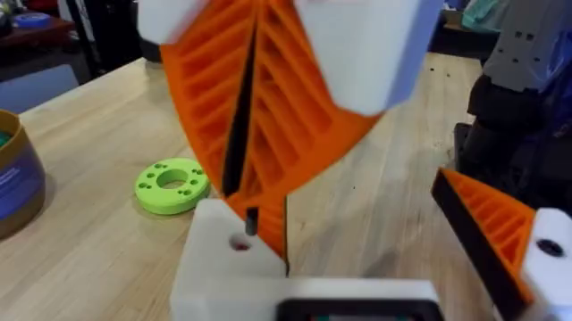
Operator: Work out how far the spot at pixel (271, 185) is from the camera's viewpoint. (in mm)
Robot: approximately 122 mm
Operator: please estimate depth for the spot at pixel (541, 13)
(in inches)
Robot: approximately 12.6 in
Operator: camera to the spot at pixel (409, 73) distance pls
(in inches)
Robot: approximately 3.6 in
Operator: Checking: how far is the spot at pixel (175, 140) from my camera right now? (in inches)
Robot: approximately 19.9 in
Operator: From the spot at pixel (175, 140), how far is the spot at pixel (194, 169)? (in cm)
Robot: approximately 11.1 cm
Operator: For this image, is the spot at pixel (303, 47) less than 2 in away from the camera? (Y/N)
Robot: N
